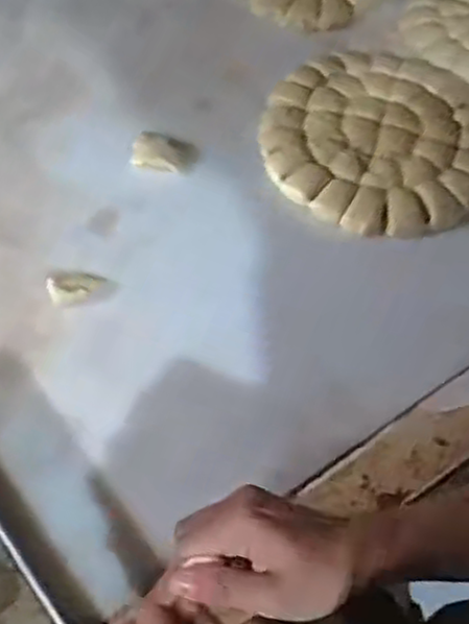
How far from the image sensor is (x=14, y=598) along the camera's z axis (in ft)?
2.03

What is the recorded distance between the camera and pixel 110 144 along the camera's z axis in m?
0.97

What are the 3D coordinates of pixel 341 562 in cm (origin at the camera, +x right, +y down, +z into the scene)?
(6.4, 15.1, 47.4)

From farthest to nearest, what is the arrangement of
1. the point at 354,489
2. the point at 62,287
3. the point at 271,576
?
1. the point at 62,287
2. the point at 354,489
3. the point at 271,576

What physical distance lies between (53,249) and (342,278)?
1.031 feet

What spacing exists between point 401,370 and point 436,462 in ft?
0.50

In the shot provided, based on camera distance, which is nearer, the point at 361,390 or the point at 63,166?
the point at 361,390

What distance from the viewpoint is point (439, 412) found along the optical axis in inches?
28.79

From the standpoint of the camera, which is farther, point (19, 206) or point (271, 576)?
point (19, 206)

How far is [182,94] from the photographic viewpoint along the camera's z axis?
102.0cm

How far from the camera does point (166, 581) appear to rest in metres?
0.48

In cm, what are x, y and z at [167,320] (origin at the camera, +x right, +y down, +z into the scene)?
(-7.1, 0.9, 81.7)

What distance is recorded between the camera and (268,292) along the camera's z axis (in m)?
0.84

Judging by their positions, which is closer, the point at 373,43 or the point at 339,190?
the point at 339,190

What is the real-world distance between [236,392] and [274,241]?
8.19 inches

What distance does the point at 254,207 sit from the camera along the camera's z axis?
869 mm

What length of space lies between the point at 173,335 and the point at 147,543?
0.776ft

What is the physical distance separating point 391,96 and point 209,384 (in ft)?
1.45

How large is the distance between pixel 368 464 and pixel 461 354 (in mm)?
207

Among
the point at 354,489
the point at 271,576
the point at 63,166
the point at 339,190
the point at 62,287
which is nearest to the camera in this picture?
the point at 271,576

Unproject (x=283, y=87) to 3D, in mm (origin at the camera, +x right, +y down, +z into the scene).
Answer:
(59, -271, 931)

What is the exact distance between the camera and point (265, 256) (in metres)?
0.85

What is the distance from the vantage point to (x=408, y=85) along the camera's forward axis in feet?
3.10
